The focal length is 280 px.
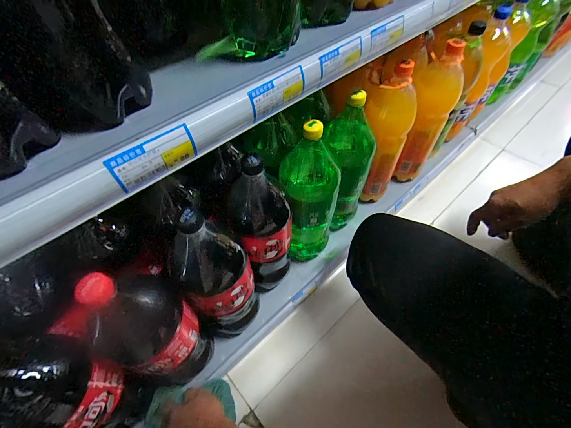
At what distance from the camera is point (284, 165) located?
0.501m

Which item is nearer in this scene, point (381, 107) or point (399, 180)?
point (381, 107)

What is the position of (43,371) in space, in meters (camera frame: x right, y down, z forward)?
(-0.249, 0.162, 0.287)

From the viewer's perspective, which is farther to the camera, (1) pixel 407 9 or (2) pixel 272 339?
(2) pixel 272 339

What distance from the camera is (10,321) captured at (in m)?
0.319

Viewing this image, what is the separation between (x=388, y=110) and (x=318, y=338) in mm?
540

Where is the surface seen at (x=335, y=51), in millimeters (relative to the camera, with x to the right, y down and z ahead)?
(57, -184, 316)

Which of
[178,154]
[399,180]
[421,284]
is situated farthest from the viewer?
[399,180]

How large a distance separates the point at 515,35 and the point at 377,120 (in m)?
0.456

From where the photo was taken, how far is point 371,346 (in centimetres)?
69.1

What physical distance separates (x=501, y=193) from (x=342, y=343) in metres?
0.479

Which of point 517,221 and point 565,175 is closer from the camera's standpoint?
point 565,175

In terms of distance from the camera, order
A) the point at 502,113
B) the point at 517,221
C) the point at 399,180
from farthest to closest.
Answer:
the point at 502,113 > the point at 399,180 > the point at 517,221

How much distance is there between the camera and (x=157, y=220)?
0.405m

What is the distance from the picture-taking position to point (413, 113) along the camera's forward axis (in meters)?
0.517

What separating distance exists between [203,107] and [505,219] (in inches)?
18.20

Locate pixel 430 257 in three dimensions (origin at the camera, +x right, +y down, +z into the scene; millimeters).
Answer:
(253, 76, 487)

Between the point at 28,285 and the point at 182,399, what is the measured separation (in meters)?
0.291

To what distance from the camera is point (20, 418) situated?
0.875ft

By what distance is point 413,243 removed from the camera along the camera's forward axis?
49.9cm

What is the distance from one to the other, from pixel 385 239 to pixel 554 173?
0.815 feet

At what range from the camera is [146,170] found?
0.240 meters

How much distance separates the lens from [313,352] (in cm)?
67.5
